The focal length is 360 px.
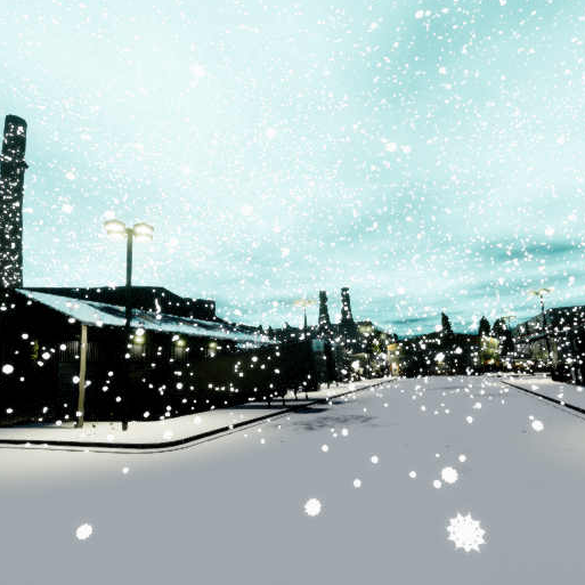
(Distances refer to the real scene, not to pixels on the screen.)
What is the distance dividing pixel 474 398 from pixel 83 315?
2643 centimetres

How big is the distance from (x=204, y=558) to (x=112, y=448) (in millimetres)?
10312

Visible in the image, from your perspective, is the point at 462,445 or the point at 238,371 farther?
the point at 238,371

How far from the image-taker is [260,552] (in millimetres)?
5186

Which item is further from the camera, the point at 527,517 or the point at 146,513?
the point at 146,513

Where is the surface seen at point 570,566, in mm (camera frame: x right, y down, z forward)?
(3574, 3537, 4293)

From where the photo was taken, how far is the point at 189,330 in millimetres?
28614

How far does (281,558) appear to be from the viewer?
4.97m

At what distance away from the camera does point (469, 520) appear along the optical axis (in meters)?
1.33

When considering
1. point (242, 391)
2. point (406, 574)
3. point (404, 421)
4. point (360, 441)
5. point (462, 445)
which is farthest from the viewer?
point (242, 391)

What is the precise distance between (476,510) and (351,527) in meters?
2.36

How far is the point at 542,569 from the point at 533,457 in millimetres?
6236

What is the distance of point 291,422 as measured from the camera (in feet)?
60.7

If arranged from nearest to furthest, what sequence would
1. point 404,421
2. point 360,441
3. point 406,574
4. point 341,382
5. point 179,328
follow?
1. point 406,574
2. point 360,441
3. point 404,421
4. point 179,328
5. point 341,382

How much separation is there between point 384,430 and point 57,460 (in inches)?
478

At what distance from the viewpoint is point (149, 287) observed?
106 feet

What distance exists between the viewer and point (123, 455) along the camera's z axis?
1265 centimetres

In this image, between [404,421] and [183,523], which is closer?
[183,523]

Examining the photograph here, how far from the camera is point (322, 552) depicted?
199 inches

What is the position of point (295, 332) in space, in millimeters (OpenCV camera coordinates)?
(741, 7861, 66954)

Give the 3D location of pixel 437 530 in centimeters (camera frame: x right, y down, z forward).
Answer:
(233, 386, 551)

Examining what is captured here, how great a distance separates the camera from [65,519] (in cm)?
700

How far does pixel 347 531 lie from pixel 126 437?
12.3 m
